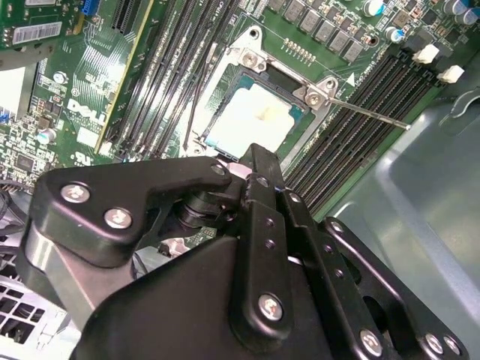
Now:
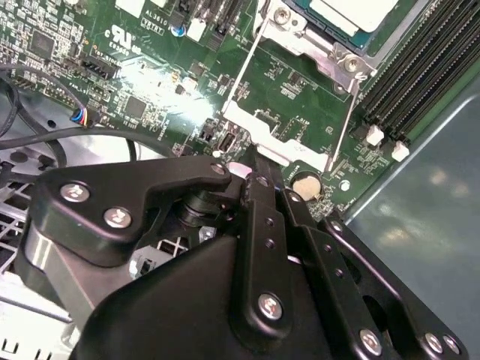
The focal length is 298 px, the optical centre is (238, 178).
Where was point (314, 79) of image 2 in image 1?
hidden
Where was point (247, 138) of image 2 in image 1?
hidden
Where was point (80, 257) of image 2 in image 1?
on the gripper
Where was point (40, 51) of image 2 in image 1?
[23, 167]
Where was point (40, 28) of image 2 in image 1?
[22, 153]
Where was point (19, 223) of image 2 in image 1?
[10, 291]
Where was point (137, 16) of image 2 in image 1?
[92, 146]
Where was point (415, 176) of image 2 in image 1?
hidden
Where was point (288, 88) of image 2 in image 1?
hidden
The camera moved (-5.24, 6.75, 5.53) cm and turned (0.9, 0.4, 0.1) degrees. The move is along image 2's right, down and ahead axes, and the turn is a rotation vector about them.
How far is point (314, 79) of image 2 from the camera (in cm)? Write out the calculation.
In image 1: hidden, so can't triangulate
Depth by eye ≈ 17.3 cm
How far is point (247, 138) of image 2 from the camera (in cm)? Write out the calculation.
In image 1: hidden, so can't triangulate
Depth by eye ≈ 19.1 cm
